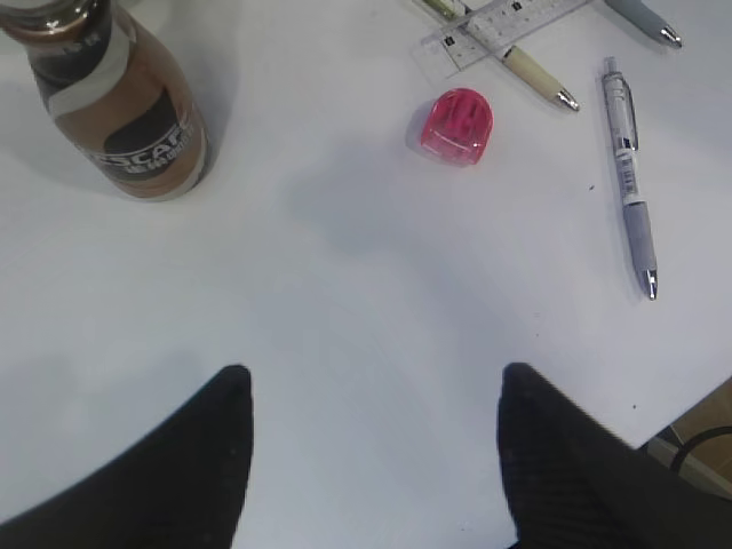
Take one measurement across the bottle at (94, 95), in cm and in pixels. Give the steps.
Physical size ≈ 5.4 cm
Edges: (53, 118), (170, 53)
Size in pixels = sqrt((170 - 53)^2 + (118 - 53)^2) = 134 px
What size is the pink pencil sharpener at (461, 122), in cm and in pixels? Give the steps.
Physical size ≈ 4.2 cm
Edges: (444, 160), (475, 92)
Size in pixels = sqrt((475 - 444)^2 + (160 - 92)^2) = 75 px
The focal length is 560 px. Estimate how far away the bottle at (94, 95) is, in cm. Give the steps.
Depth = focal length * physical size / size in pixels = 560 * 5.4 / 134 = 22.6 cm
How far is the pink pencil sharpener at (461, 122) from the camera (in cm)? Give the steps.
Depth = focal length * physical size / size in pixels = 560 * 4.2 / 75 = 31.4 cm
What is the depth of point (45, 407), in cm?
28.5
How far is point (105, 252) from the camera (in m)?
0.305
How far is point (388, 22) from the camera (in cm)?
34.7
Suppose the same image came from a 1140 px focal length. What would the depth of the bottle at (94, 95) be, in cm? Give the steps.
Depth = focal length * physical size / size in pixels = 1140 * 5.4 / 134 = 45.9 cm
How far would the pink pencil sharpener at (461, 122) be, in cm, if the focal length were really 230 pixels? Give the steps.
Depth = focal length * physical size / size in pixels = 230 * 4.2 / 75 = 12.9 cm
